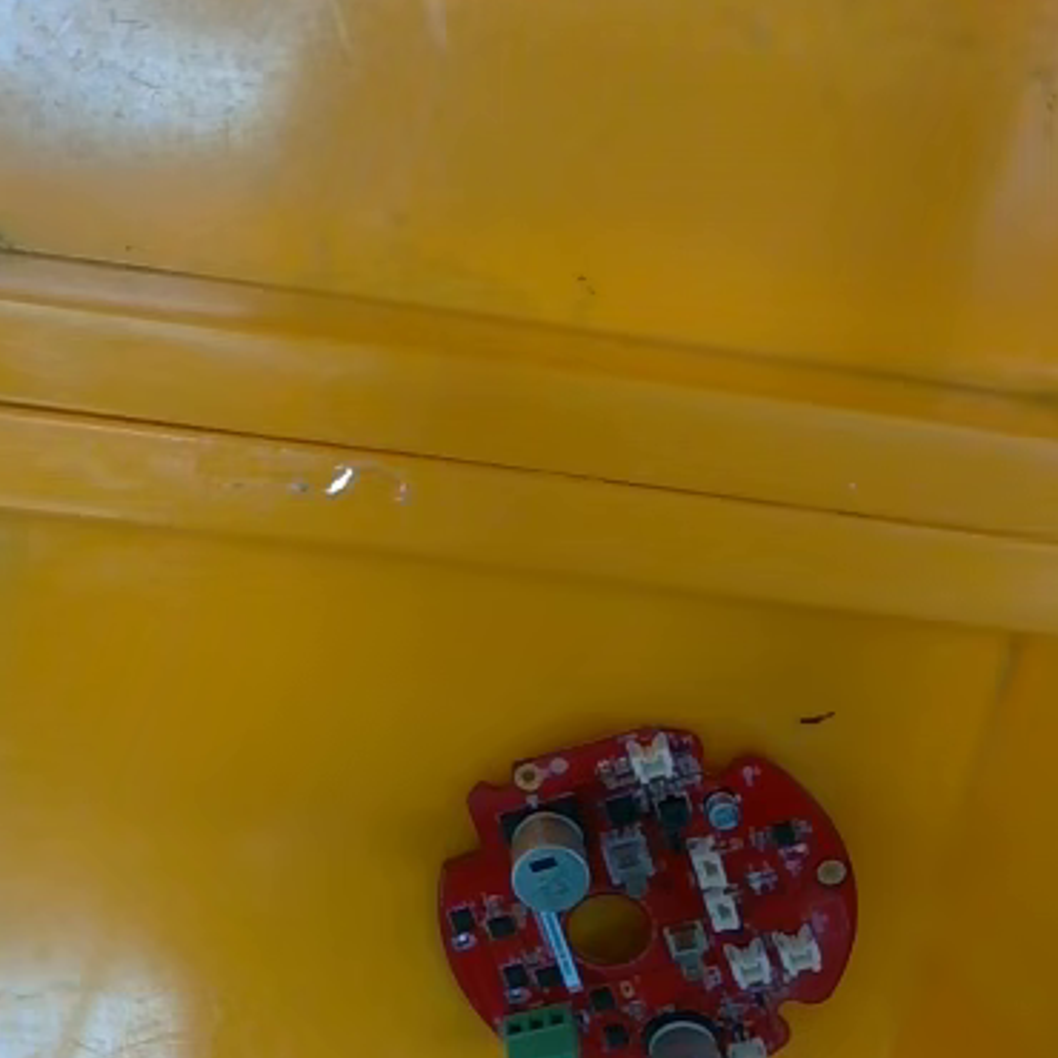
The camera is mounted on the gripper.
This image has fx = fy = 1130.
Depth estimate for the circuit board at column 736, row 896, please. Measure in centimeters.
24.7
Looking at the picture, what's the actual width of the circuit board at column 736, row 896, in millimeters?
91
